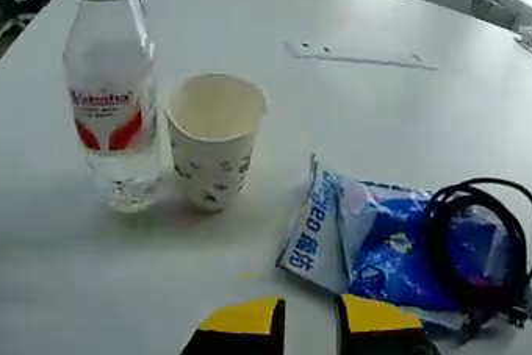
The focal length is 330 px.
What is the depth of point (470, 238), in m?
0.24
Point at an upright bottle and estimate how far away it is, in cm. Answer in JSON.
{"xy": [110, 86], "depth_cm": 14.2}
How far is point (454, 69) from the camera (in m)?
0.61
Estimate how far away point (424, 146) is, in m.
0.37
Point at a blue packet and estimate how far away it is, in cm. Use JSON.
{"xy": [388, 246], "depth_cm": 22.6}
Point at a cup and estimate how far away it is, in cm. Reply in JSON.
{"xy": [212, 139], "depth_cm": 17.6}
